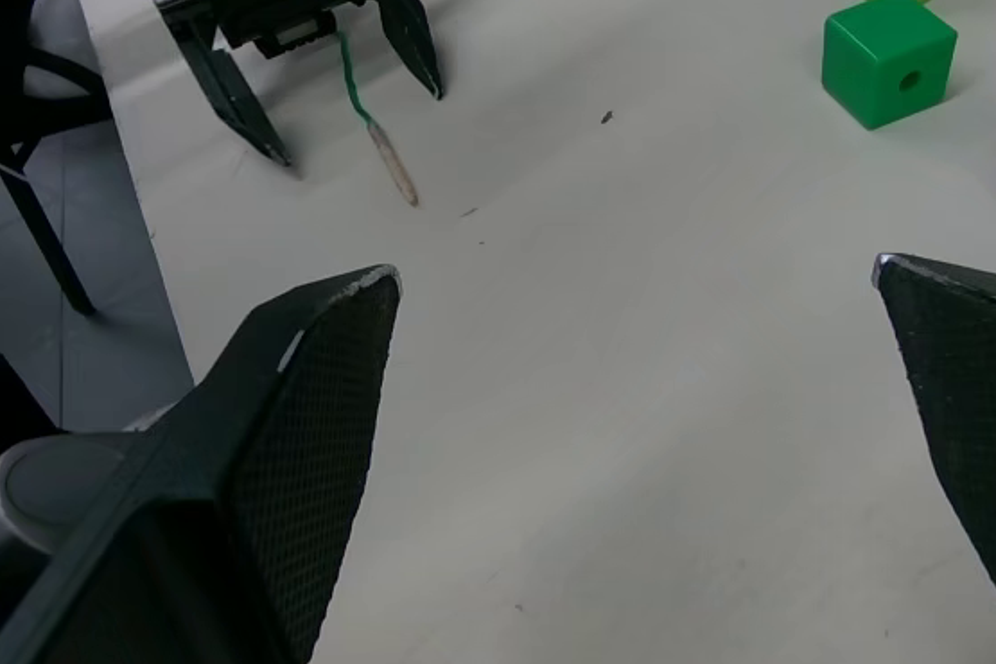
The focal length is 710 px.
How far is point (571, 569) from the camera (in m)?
0.157
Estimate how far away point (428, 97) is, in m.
0.292
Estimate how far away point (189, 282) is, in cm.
24.9
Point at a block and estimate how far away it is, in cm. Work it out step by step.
Position in the image: (889, 51)
Endpoints: (824, 82), (955, 32)
Size in the image = √((955 - 824)² + (82 - 32)²) = 140 px
Physical size ≈ 4.2 cm
Depth = focal length · physical size / size in the image = 710 · 4.2 / 140 = 21.3 cm
